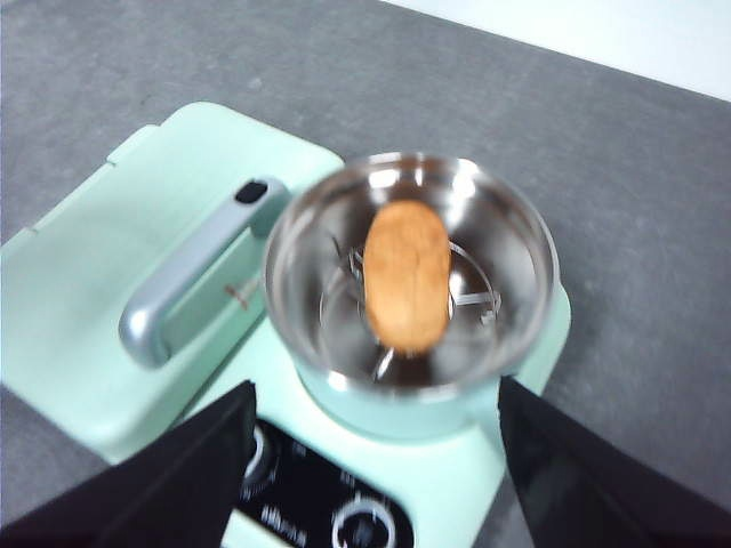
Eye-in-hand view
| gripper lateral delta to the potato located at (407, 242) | 1.8 cm right. |
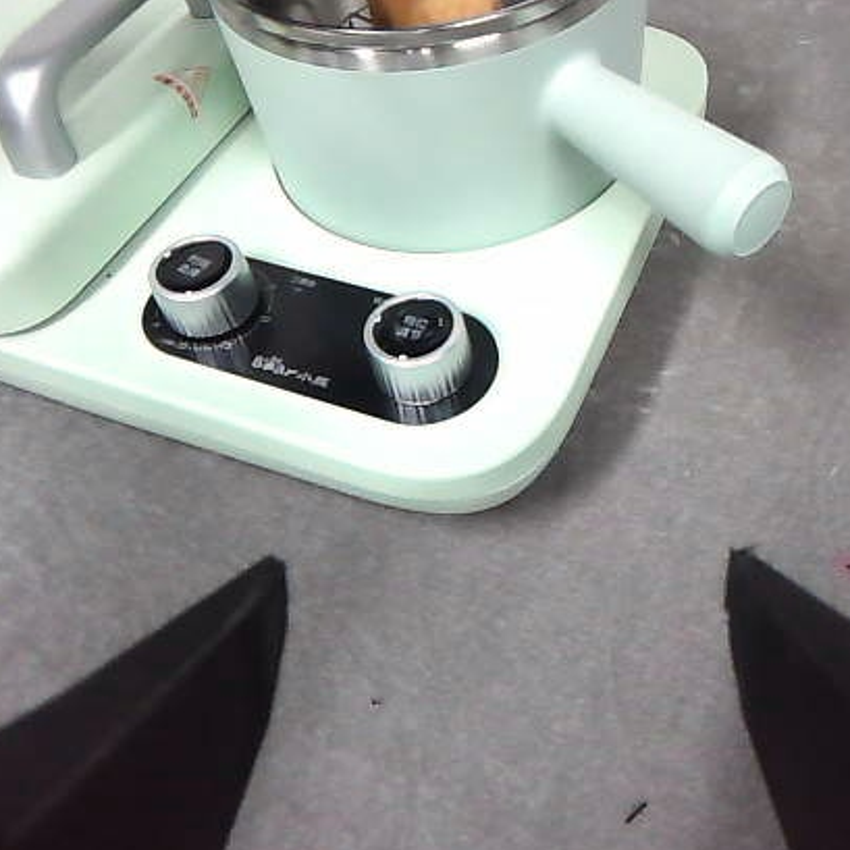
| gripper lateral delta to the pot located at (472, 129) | 1.0 cm left. |
